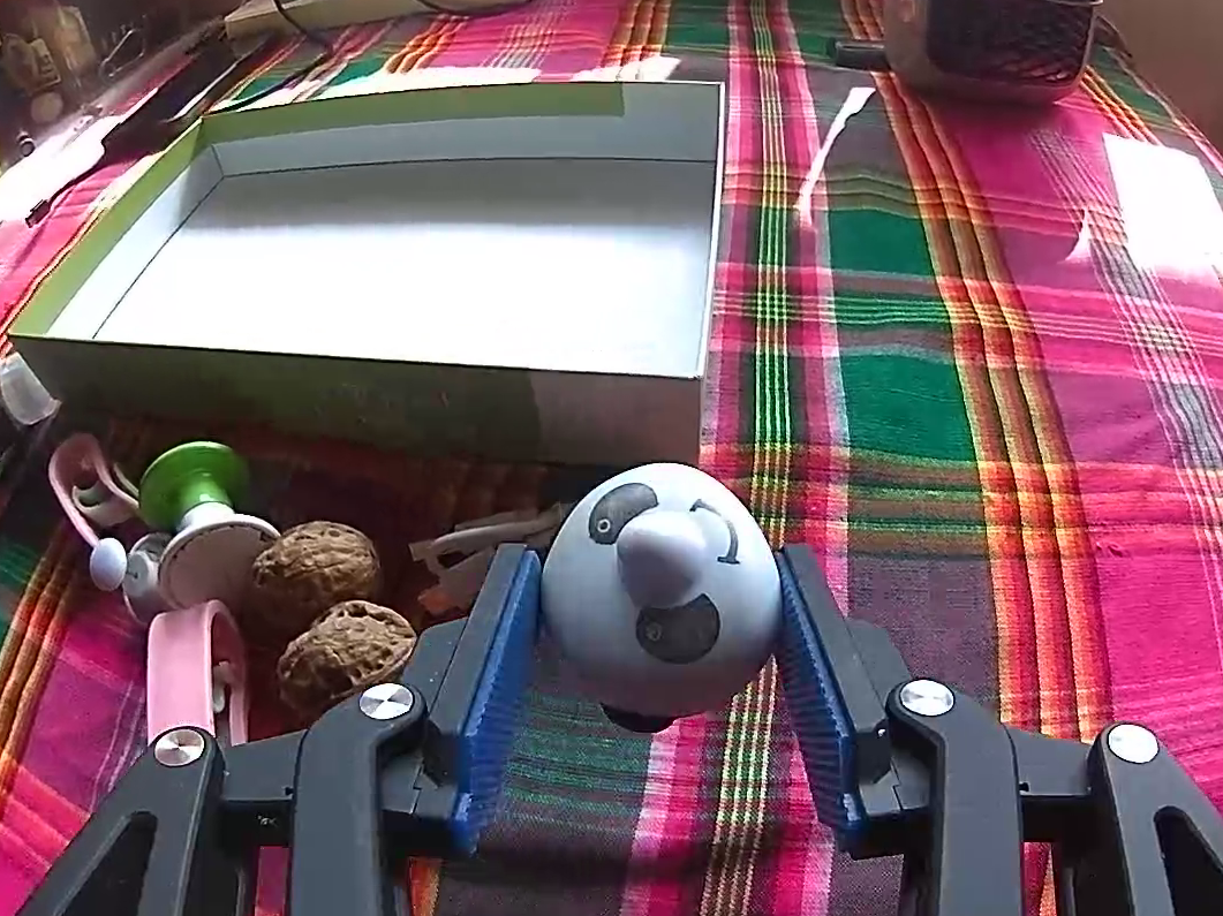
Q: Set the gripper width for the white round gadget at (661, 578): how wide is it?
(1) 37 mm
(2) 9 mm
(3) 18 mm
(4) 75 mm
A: (1) 37 mm
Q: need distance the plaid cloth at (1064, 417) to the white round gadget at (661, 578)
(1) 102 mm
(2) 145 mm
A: (2) 145 mm
